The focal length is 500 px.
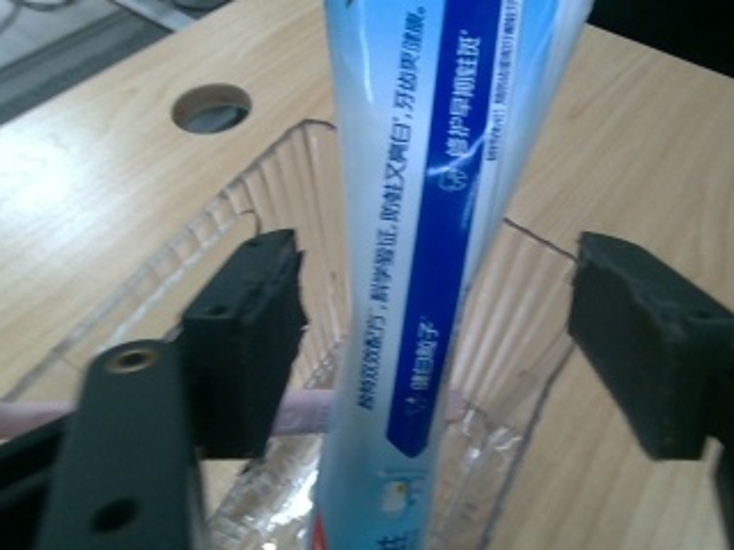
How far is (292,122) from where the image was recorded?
311 millimetres

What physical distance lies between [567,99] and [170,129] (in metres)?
0.254

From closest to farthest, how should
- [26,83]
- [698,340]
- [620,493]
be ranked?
[698,340] < [620,493] < [26,83]

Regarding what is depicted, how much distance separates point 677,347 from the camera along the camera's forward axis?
0.067 meters

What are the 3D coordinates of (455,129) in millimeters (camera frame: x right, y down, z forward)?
(15, -24, 80)

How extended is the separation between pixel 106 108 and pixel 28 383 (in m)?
0.280

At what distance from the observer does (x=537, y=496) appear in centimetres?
18.7

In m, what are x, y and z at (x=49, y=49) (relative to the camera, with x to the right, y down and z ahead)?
(-0.822, -0.588, 1.344)

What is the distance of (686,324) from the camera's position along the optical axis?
0.219 ft

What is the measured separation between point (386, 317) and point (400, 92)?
0.039 m

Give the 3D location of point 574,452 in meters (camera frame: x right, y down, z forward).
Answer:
(0.085, 0.072, 0.196)

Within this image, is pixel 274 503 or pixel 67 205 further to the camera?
pixel 67 205

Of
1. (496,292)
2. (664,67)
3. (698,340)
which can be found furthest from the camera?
(664,67)

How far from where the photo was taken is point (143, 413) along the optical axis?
2.50 inches

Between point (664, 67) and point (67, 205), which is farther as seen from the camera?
point (664, 67)

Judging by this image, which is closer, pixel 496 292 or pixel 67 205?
pixel 496 292

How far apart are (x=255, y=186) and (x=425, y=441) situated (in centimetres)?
7.8

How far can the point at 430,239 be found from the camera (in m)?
0.084

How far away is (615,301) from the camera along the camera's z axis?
82mm

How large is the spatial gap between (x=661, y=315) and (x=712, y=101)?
0.341m

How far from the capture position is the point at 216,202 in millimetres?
128

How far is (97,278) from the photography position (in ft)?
0.816

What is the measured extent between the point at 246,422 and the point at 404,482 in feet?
0.130
